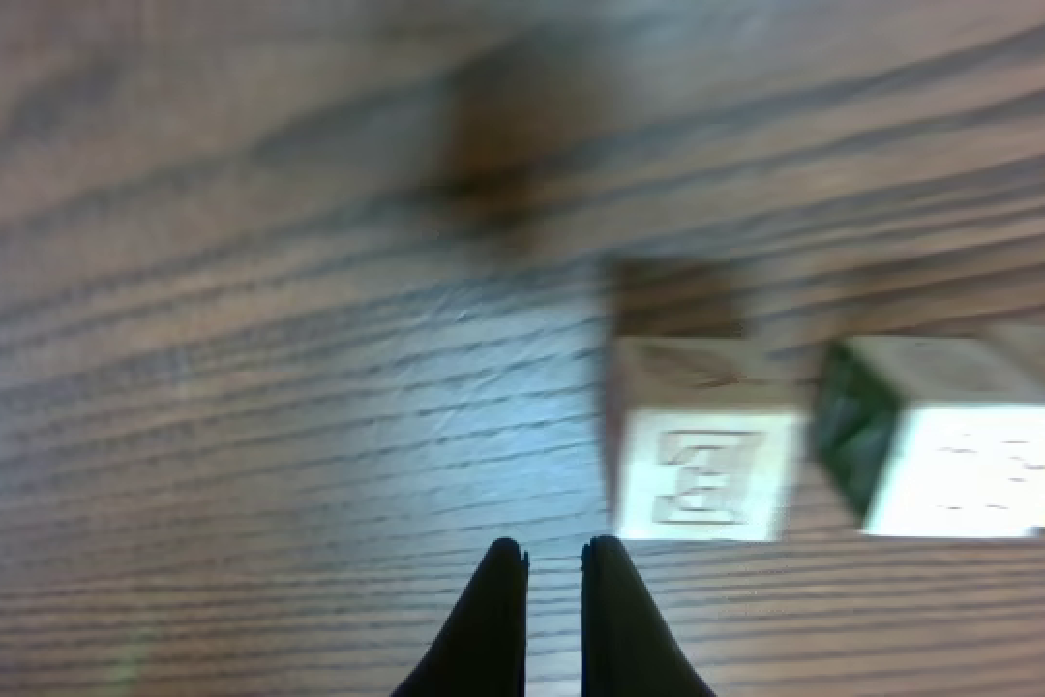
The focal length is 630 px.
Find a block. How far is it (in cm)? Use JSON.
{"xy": [705, 407], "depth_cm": 10.8}
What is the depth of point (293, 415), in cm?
14.0
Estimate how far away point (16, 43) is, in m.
0.11
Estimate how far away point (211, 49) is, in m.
0.11
